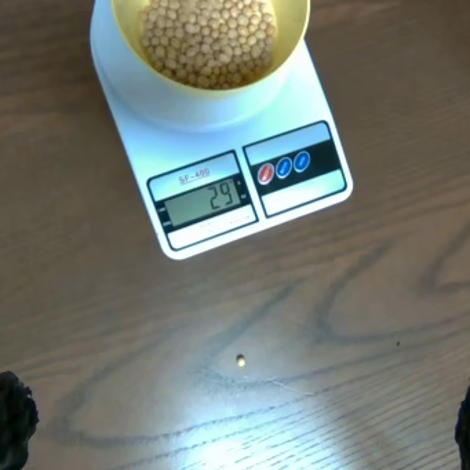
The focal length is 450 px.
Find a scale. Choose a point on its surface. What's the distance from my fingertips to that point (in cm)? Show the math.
Where the fingertips would meet: pixel (246, 407), depth ≈ 9.5 cm
Scale: pixel (239, 164), depth ≈ 32.9 cm
Forward = object depth − fingertip depth = 32.9 − 9.5 = 23.4 cm
Right of the fingertips ≈ -0.8 cm
Down from the fingertips ≈ -9.6 cm
Distance = √(forward² + right² + down²) = √(23.4² + (-0.8)² + (-9.6)²) = 25.3 cm
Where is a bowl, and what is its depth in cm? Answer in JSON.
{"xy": [294, 19], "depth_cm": 28.7}
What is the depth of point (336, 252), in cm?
35.6
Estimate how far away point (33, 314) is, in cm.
32.6
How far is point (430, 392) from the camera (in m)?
0.361
